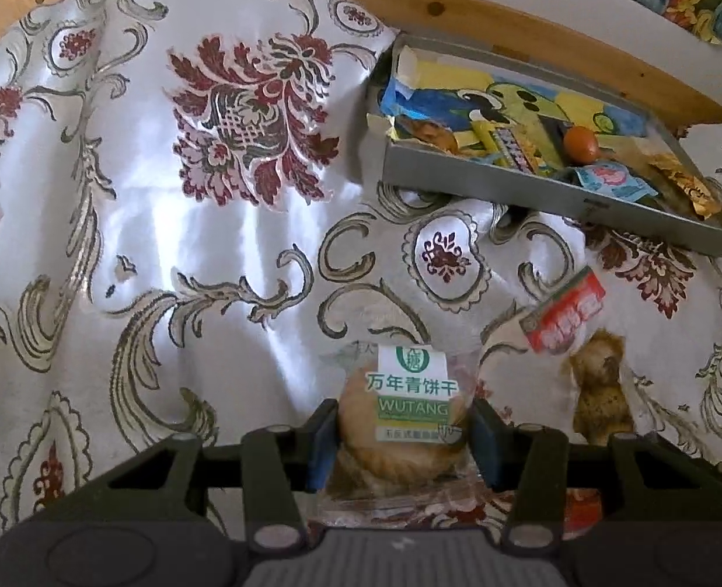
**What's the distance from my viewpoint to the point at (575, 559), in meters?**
0.048 meters.

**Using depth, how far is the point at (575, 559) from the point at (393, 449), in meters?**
0.085 meters.

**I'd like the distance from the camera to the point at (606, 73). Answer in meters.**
0.448 meters.

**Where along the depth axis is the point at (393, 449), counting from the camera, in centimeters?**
12.9 centimeters.

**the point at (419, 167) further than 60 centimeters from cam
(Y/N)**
N.

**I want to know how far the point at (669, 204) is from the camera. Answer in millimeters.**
314 millimeters.

